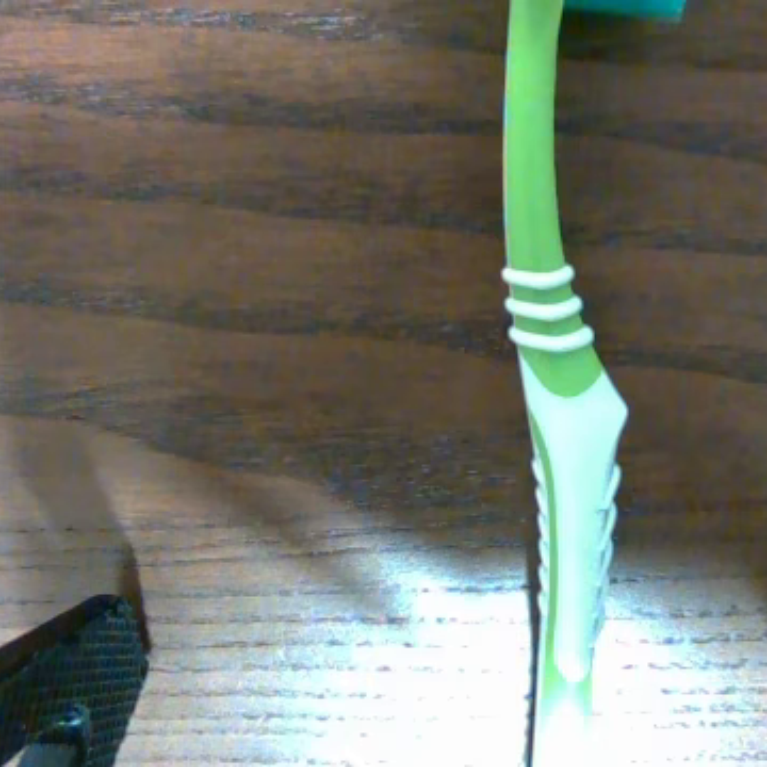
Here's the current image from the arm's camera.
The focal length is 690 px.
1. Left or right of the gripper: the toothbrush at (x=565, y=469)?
right
